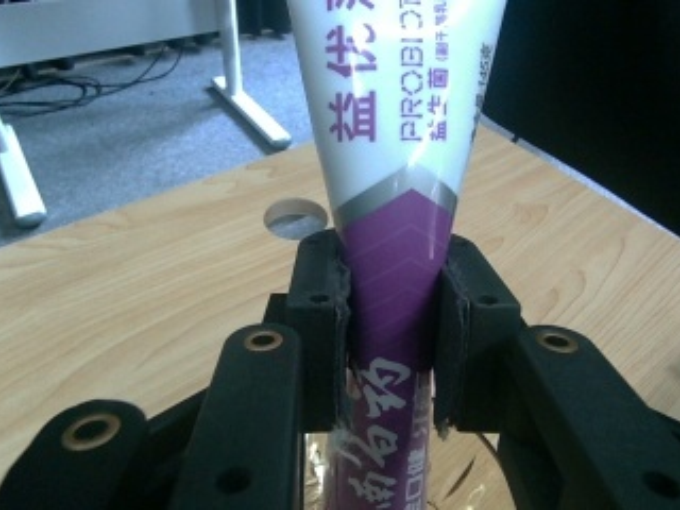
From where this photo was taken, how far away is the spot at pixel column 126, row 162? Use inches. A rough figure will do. 53 inches.
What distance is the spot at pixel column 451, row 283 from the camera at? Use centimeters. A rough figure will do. The camera is 8 centimeters from the spot at pixel column 451, row 283.
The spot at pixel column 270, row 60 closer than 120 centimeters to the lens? No
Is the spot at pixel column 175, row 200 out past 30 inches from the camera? No
